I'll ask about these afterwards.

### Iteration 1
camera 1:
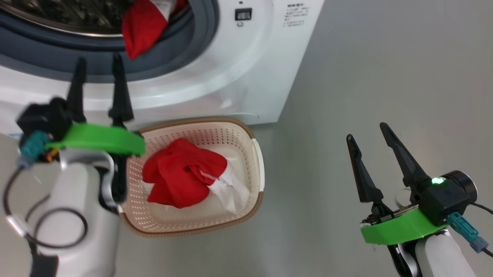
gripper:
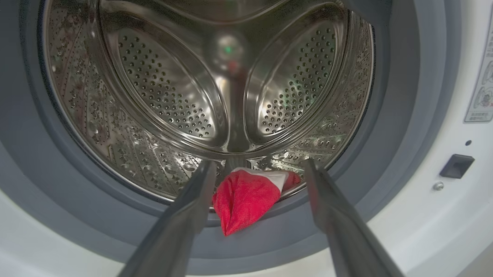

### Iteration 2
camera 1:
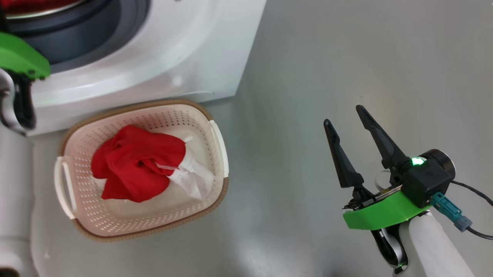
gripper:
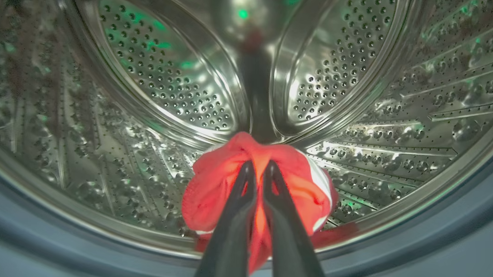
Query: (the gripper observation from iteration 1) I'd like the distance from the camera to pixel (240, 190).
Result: Approximately 10.0 inches
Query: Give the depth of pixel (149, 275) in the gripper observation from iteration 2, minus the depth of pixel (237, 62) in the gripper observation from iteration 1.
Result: -10.3 inches
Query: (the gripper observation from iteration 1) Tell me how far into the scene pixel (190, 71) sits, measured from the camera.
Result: Approximately 17.4 inches
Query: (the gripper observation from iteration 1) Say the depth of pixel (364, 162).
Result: Approximately 7.2 inches
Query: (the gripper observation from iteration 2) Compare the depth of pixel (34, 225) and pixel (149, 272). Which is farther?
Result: Pixel (149, 272)
